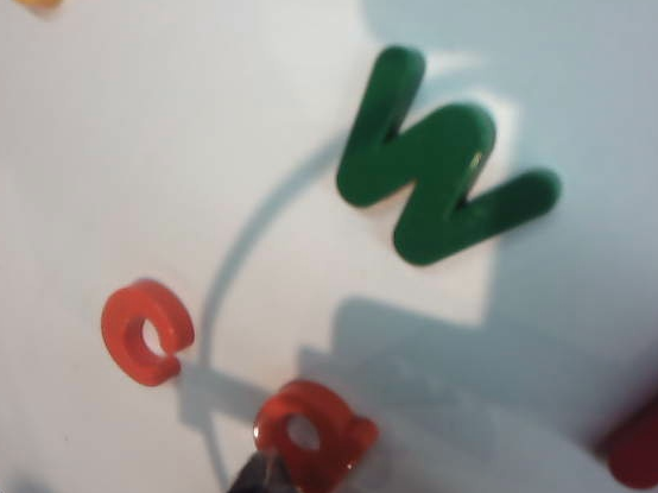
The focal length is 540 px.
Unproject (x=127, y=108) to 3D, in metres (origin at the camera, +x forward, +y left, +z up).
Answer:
(0.112, 0.042, 0.028)

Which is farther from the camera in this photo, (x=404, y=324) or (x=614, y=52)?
(x=404, y=324)

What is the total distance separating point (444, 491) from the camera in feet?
0.32

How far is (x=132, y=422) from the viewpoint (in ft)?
0.45

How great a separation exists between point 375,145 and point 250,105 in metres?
0.03

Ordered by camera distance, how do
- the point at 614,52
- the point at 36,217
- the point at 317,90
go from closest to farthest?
the point at 614,52
the point at 317,90
the point at 36,217

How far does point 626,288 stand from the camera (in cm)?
7.5

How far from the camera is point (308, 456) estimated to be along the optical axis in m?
0.11

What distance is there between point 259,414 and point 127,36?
0.262 feet

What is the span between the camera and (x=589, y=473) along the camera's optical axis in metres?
0.08

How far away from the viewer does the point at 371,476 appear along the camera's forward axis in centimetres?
10.4

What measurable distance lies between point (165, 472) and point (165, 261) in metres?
0.06

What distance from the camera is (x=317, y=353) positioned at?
0.10 metres

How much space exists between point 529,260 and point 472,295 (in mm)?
10

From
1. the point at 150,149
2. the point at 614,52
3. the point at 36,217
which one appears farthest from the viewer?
the point at 36,217

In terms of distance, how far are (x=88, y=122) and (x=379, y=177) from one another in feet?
0.24

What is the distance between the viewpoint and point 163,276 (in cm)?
11.9

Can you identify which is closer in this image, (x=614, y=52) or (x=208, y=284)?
(x=614, y=52)

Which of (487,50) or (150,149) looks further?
(150,149)

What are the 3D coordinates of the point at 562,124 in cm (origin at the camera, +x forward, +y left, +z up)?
(7.4, -3.1, 1.6)

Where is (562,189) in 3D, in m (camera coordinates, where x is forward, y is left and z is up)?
(0.075, -0.032, 0.008)

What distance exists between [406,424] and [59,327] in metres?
0.10

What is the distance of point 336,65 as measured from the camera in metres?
0.09
